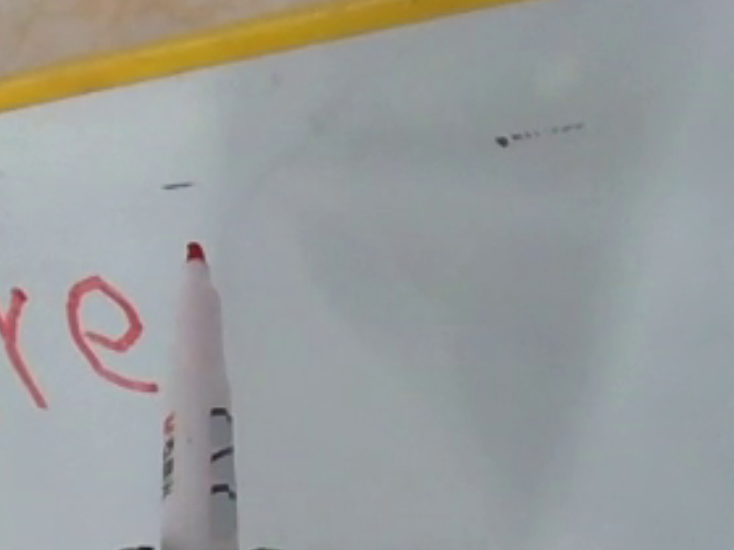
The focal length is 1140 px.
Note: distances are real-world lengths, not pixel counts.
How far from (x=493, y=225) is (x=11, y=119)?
9.6 cm

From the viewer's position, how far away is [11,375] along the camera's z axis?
0.853 ft

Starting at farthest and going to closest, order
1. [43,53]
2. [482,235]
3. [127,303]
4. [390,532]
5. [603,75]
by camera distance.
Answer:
[43,53], [390,532], [127,303], [482,235], [603,75]

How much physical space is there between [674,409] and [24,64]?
0.359 meters

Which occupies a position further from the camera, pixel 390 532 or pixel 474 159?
pixel 390 532

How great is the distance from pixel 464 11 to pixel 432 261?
0.050 m

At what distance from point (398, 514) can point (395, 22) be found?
116mm

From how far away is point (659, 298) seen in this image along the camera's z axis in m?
0.225

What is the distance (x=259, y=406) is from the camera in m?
0.251

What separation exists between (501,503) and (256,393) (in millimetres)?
61

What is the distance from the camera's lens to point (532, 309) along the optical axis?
230 millimetres

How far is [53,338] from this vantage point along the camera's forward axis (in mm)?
251

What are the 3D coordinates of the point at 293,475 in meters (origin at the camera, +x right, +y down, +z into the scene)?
(-0.017, 0.046, 0.260)

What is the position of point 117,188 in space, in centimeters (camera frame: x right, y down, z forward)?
(-5.0, -1.7, 22.7)

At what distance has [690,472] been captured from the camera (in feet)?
0.808

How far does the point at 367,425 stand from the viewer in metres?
0.250

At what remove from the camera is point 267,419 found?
9.92 inches

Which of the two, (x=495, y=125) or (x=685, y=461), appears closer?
(x=495, y=125)

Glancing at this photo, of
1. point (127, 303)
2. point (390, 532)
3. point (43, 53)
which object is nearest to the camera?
point (127, 303)

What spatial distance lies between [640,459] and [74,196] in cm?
13.1

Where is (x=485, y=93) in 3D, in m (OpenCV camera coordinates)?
(0.020, -0.031, 0.206)

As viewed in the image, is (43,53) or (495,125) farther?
(43,53)

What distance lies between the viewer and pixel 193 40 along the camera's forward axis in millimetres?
209
